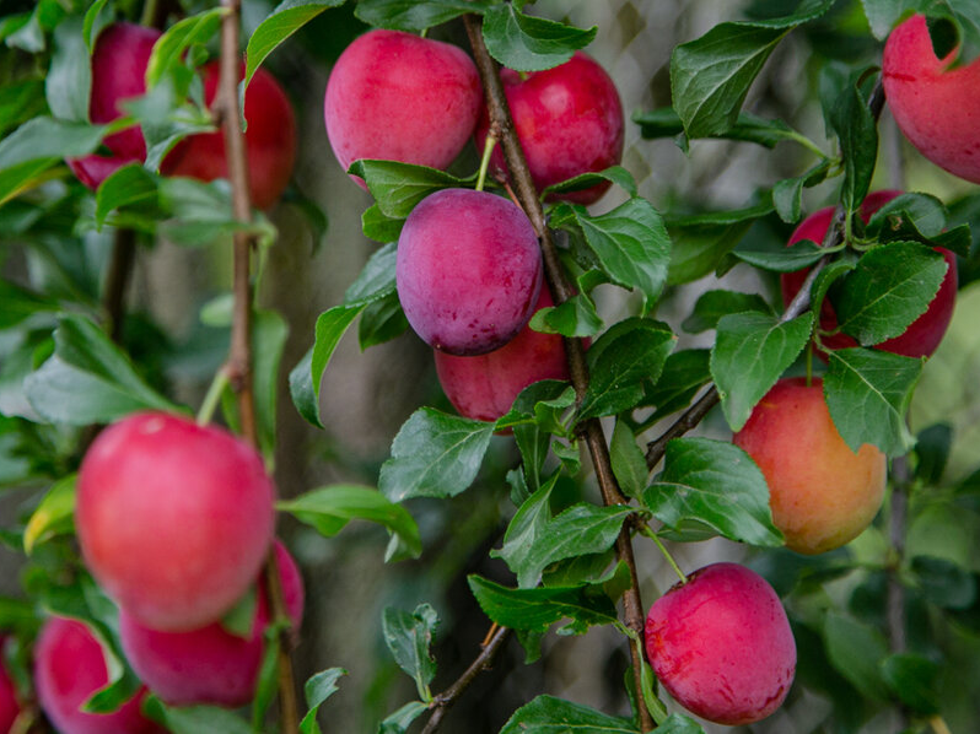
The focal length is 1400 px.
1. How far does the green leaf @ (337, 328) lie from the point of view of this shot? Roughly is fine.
Roughly 302mm from the viewpoint.
